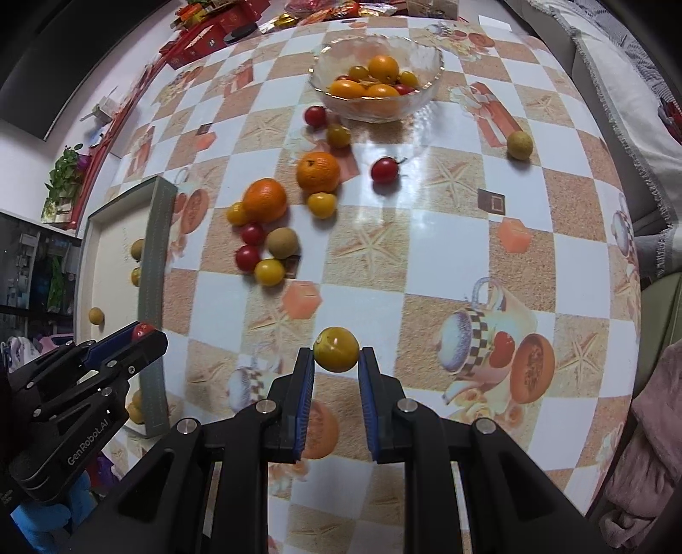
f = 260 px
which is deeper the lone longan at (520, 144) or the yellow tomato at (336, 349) The lone longan, I'd say.
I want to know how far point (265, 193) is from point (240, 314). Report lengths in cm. Approximately 10.2 centimeters.
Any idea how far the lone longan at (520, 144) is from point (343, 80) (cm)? I'd say 16.8 centimeters.
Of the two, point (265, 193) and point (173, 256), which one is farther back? The farther one is point (173, 256).
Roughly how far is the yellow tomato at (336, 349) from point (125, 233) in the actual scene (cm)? 34.5 centimeters
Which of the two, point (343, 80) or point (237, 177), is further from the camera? I think point (237, 177).
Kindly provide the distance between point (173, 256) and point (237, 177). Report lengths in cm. That's roughly 11.0 centimeters.
